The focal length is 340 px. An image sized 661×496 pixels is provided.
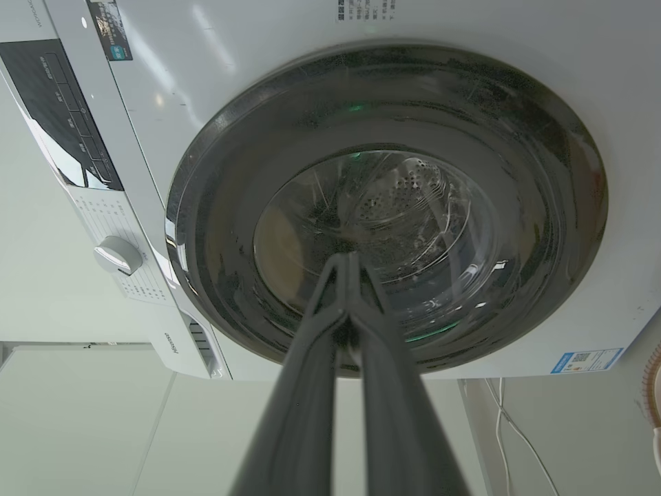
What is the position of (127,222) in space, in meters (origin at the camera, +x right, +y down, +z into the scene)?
(-0.269, -0.034, 0.456)

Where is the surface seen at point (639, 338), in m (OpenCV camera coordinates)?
(0.529, 0.156, 0.547)

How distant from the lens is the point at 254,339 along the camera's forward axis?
0.498 metres

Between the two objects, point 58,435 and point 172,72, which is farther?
point 58,435

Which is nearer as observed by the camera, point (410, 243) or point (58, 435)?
point (410, 243)

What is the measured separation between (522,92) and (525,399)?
0.965 m

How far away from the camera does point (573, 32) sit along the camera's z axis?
0.888 ft

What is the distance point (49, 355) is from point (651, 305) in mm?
2230

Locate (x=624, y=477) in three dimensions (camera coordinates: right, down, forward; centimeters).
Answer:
(53.9, 42.4, 57.8)

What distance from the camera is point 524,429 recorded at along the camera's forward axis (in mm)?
958

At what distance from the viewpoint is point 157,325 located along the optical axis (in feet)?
1.947

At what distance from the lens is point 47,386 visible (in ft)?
5.025

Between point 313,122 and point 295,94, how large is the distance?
28mm

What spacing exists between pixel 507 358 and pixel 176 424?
1.329m

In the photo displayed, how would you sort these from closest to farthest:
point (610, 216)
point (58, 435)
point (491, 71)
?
point (491, 71) → point (610, 216) → point (58, 435)

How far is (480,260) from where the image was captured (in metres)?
0.432

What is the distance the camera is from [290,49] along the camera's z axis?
282mm

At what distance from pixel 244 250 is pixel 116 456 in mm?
1378

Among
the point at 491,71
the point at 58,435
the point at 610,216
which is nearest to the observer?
the point at 491,71

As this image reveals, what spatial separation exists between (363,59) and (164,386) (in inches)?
63.96

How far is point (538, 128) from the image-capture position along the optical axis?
11.53 inches

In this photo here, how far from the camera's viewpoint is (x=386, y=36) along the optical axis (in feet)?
0.889

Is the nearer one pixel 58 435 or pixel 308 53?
pixel 308 53
